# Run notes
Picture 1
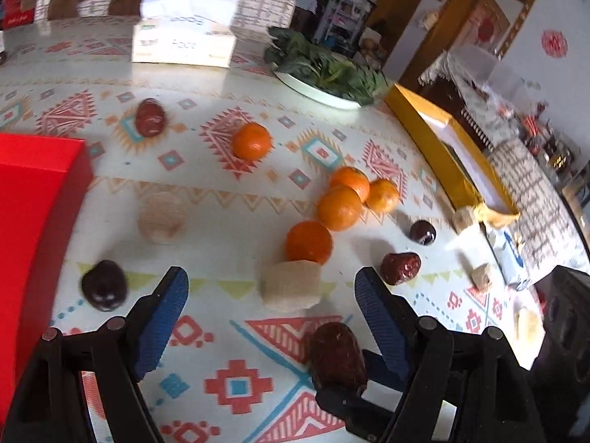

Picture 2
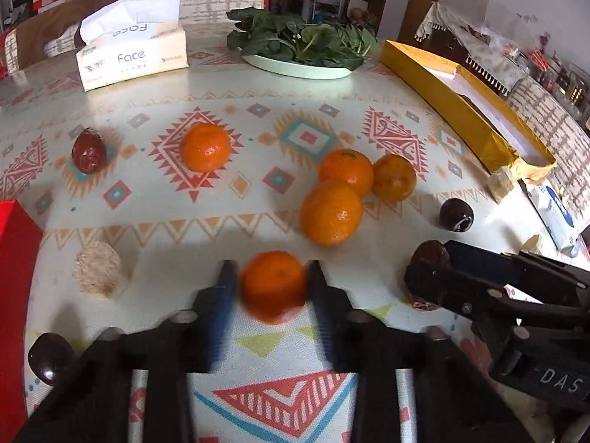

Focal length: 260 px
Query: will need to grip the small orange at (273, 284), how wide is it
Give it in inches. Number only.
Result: 1.1
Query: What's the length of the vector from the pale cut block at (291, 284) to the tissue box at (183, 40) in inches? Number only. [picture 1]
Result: 12.5
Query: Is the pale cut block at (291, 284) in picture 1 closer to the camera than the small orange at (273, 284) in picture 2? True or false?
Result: false
